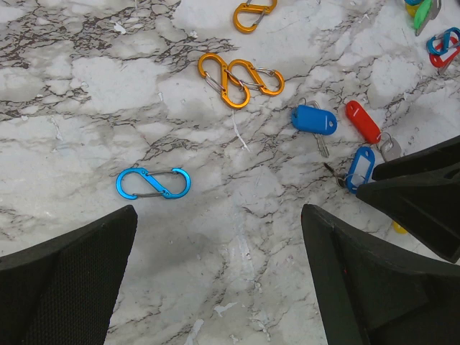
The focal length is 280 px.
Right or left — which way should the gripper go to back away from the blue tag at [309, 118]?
left
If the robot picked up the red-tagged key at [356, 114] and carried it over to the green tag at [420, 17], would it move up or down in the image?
up
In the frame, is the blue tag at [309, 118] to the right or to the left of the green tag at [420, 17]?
left
